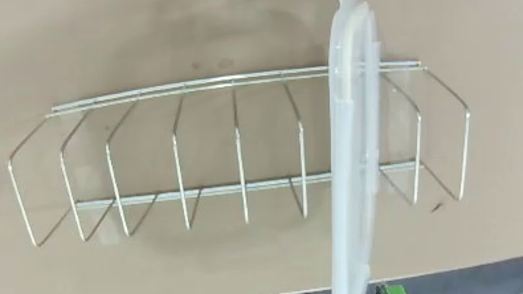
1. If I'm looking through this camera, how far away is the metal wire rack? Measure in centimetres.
40.1 centimetres.
